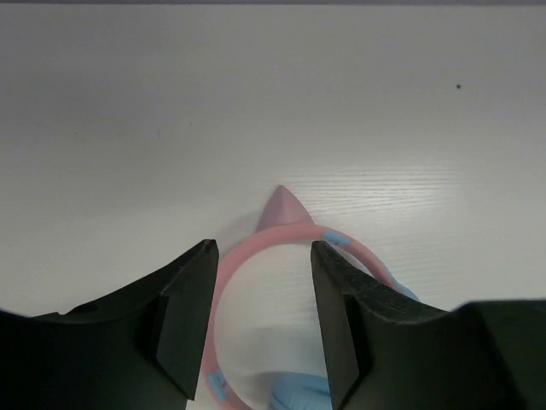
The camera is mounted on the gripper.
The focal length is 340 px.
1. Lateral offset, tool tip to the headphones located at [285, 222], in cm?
1.5 to the right
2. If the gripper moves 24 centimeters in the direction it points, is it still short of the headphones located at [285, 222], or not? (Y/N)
N.
